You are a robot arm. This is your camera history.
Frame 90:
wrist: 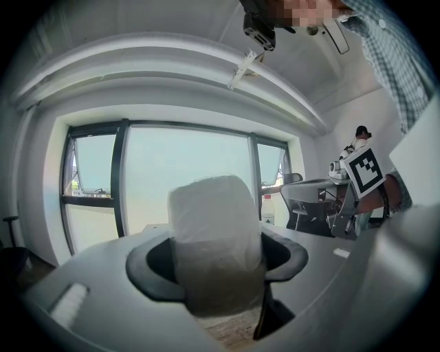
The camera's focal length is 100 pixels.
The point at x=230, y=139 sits 1396 mm from the camera.
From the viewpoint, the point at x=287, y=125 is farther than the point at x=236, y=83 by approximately 658 mm.
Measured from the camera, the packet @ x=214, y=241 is 77 mm away.
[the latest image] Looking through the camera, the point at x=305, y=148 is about 1608 mm away.
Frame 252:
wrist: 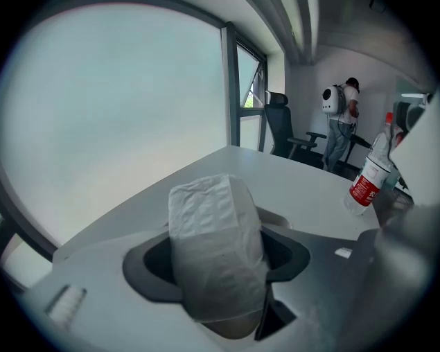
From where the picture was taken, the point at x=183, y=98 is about 562 mm away.
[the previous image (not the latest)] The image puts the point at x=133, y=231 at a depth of 830 mm.
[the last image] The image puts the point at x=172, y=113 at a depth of 555 mm.
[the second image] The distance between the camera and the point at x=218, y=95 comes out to 750 mm.
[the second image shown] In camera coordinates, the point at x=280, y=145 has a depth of 998 mm.
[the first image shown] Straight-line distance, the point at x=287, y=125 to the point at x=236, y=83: 1163 mm.
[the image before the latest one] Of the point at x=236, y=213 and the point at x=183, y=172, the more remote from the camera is the point at x=183, y=172.
